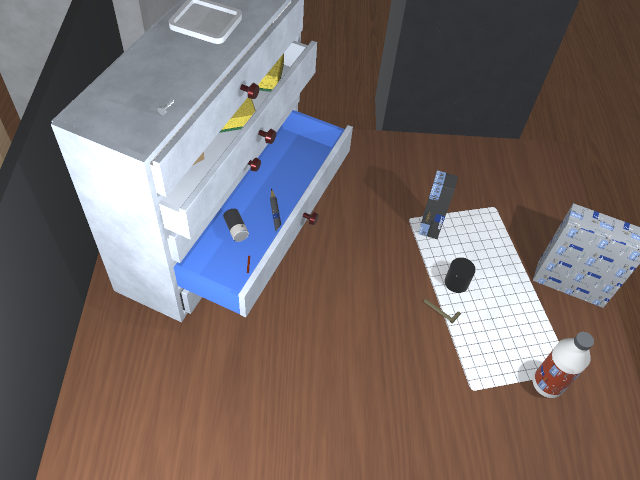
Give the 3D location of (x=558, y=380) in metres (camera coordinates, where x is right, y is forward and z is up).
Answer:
(0.438, 1.186, -0.258)

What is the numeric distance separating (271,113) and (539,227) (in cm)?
70.1

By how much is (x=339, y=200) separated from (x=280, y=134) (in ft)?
0.667

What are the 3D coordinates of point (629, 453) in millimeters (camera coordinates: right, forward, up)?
(570, 1191, -393)

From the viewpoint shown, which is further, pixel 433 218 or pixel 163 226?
pixel 433 218

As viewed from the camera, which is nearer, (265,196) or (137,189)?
(137,189)

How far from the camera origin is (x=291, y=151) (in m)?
1.441

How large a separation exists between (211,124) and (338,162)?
0.414 meters

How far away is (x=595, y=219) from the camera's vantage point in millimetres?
1247

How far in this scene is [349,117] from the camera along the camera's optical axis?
9.826ft

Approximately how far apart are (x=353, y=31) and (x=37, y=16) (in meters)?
1.979

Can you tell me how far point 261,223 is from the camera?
4.324 feet

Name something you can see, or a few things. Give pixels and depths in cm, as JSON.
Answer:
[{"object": "marker", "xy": [275, 211], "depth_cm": 132.0}, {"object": "battery", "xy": [235, 225], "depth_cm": 127.1}]

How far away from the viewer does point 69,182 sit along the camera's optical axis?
1.183 m

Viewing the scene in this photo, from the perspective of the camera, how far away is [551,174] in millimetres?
1593

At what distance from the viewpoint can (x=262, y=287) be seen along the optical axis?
1.216 meters

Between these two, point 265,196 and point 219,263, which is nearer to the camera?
point 219,263

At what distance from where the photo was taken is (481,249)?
1445mm
